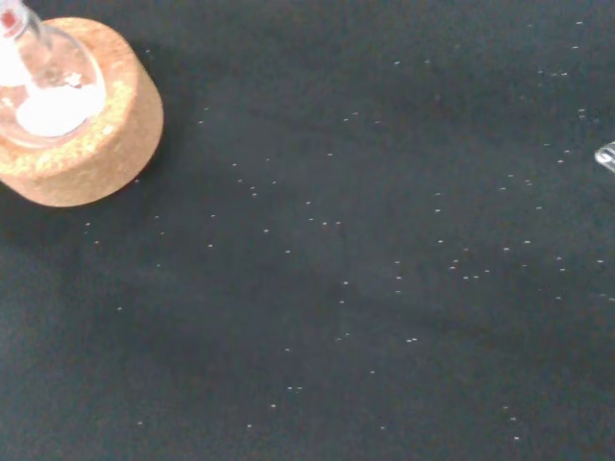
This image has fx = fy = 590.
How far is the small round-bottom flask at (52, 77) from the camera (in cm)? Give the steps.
True size ≈ 4.5 cm
Endpoints: (52, 27), (52, 146)
Size in the image = 146 − 27 = 119 px
Distance from the camera = focal length × true size / size in the image = 590 × 4.5 / 119 = 22.3 cm
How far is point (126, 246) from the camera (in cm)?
24.4
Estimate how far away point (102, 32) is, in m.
0.250
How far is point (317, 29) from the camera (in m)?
0.273
